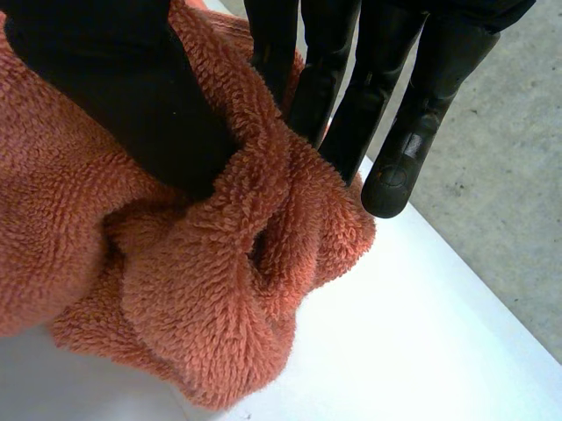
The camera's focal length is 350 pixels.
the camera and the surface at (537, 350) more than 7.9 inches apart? Yes
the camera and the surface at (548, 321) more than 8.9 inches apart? Yes
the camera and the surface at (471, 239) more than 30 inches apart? No
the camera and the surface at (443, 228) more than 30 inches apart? No
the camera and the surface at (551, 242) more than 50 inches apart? No
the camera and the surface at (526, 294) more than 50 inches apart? No
